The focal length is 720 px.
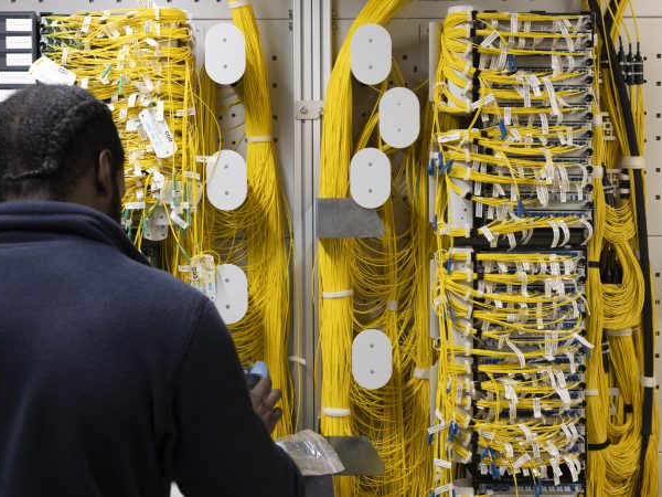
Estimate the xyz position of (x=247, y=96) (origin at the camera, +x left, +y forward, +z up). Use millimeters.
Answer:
(260, 2237, 474)

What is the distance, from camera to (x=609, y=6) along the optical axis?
2.31 meters

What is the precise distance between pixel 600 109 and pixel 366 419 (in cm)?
125

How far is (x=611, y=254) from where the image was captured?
7.60 ft

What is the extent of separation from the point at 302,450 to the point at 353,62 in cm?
110

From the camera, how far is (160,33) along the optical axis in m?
2.10

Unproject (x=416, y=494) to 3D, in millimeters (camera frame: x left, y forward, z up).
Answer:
(-271, 2284, -779)

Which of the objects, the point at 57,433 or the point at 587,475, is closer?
the point at 57,433

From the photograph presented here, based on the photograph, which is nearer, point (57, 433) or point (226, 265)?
point (57, 433)

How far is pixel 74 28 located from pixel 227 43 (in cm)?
48

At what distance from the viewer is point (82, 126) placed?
97 cm

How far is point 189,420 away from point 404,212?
5.06ft

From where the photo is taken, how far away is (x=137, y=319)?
894 millimetres

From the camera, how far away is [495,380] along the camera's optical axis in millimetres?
2052

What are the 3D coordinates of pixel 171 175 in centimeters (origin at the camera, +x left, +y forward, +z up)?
(48, 214, 22)

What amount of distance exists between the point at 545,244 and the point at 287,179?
84 centimetres

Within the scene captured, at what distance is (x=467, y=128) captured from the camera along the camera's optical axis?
7.00 ft

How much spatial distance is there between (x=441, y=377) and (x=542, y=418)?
0.30m

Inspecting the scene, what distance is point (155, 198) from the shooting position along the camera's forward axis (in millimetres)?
2106

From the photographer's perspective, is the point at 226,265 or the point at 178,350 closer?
the point at 178,350

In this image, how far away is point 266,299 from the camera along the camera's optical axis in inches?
89.7
